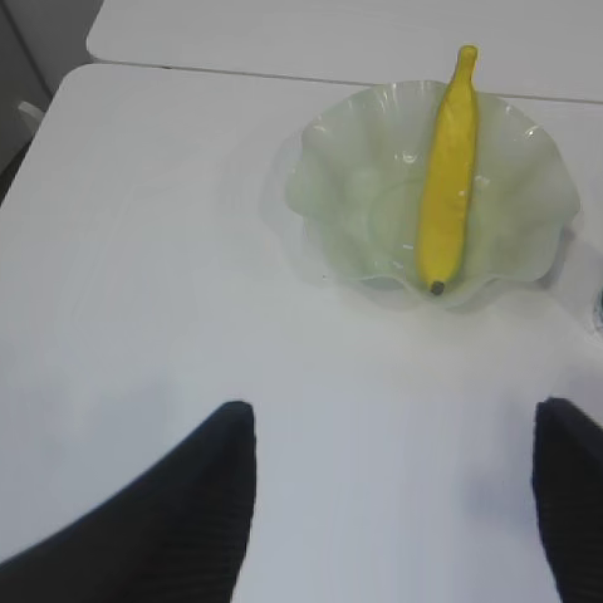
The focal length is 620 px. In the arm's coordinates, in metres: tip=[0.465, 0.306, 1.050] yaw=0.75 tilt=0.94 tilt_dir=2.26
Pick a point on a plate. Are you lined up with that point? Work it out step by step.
Plate: pixel (343, 189)
Spot straight below the gripper: (341, 598)
Offset right in the picture: about -0.013 m
Offset up in the picture: about 0.295 m
Picture right, in the arm's axes = (cos(yaw), sin(yaw)) = (cos(0.75), sin(0.75)) = (0.732, 0.682)
Picture up, in the arm's axes = (-sin(yaw), cos(yaw)) = (-0.682, 0.732)
Move = offset right * picture right + offset up * picture up = -0.013 * (0.732, 0.682) + 0.295 * (-0.682, 0.732) = (-0.211, 0.207) m
Goal = tip + move = (0.465, 0.306) + (-0.211, 0.207) = (0.254, 0.513) m
Distance to move = sqrt((-0.211)^2 + 0.207^2) = 0.296 m
Lined up (within 0.02 m)? 0.296 >= 0.02, so no
